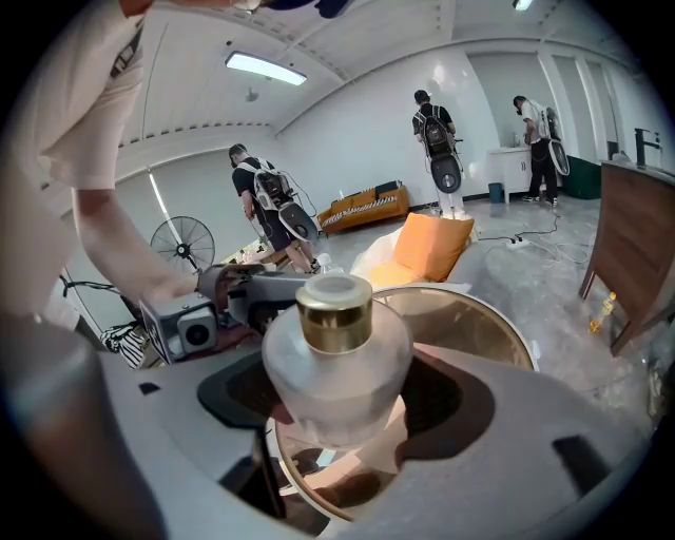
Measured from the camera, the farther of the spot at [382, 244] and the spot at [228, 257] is the spot at [228, 257].
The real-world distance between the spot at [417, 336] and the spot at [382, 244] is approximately 3 feet.
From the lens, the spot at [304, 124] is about 9 feet away.
